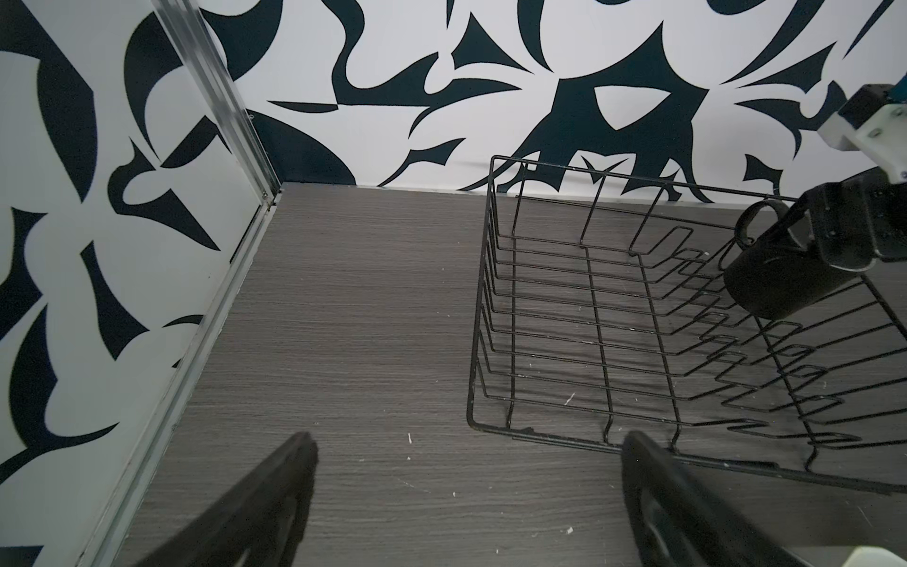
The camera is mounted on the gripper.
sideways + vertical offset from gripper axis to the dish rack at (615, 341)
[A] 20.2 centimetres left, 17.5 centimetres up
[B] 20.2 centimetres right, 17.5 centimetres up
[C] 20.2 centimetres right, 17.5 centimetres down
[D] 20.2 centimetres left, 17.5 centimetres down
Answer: C
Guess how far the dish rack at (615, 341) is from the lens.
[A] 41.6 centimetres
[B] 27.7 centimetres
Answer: A
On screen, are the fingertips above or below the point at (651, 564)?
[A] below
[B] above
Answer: B
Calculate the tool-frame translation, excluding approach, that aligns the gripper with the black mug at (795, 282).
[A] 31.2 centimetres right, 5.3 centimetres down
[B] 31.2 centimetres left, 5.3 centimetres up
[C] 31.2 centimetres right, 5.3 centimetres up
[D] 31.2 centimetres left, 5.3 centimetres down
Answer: A
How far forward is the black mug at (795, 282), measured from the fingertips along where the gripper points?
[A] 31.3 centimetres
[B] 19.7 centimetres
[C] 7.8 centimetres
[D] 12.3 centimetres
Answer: B
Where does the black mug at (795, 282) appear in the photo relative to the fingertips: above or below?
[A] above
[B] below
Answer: A
